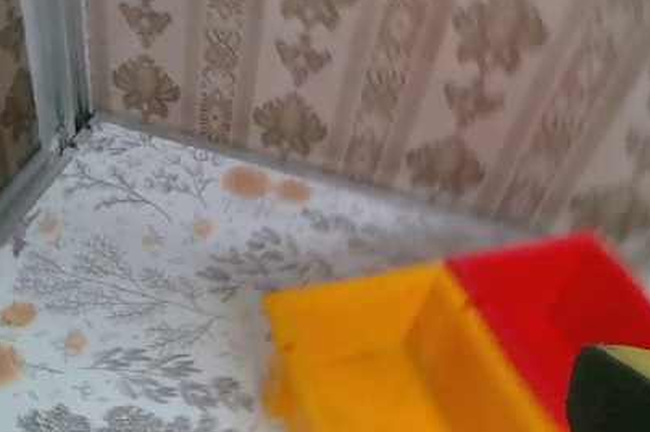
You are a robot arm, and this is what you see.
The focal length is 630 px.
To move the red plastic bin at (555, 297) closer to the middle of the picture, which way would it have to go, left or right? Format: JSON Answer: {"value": "left"}
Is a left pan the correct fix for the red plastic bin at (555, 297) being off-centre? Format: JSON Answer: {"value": "no"}
